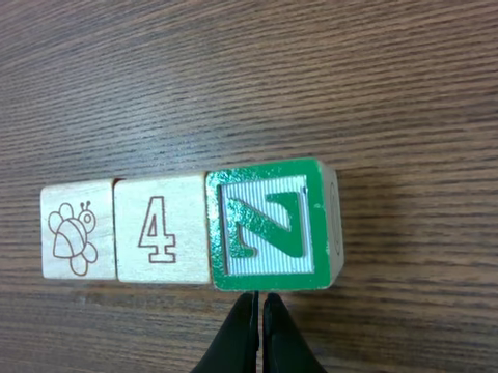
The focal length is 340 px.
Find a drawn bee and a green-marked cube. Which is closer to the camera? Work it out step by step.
Drawn bee: pixel (71, 228), depth ≈ 10.2 cm
Green-marked cube: pixel (274, 200), depth ≈ 8.1 cm
Comparison: 8.1 < 10.2
Answer: green-marked cube
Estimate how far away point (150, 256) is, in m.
0.092
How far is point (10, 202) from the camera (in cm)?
15.7
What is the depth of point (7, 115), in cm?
16.1
